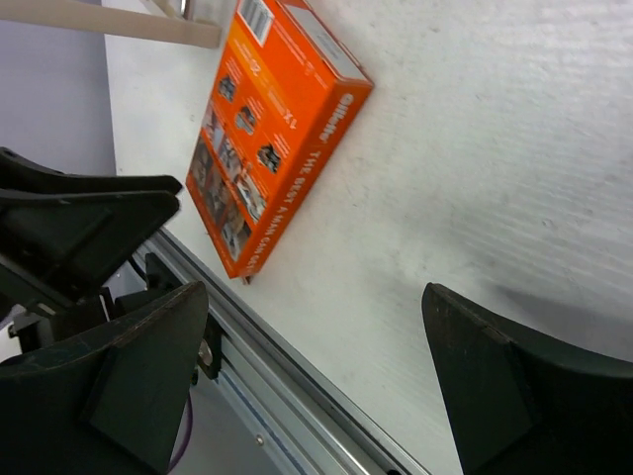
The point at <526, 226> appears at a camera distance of 14.4 cm.
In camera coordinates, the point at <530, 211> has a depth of 14.2 cm.
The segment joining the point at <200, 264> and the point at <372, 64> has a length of 27.7 cm.
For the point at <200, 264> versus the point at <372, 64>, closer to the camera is the point at <372, 64>.
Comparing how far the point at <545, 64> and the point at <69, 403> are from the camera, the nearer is the point at <69, 403>.
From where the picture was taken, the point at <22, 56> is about 51.2 cm away.
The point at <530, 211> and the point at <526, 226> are 0.6 cm apart.
